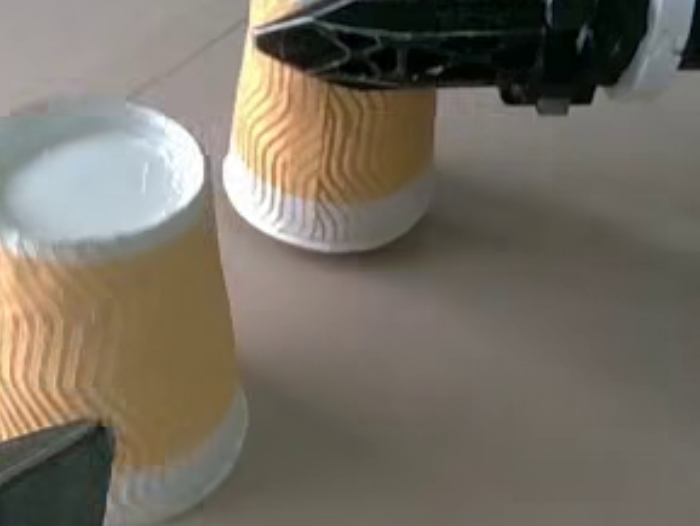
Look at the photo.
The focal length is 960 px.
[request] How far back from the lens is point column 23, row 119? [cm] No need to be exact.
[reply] 22 centimeters
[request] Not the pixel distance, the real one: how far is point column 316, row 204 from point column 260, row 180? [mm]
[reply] 20 millimeters
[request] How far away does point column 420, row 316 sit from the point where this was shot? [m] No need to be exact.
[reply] 0.30 meters
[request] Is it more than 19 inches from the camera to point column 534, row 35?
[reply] no
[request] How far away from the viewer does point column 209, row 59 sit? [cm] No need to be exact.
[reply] 40 centimeters
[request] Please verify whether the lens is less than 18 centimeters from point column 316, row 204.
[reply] no
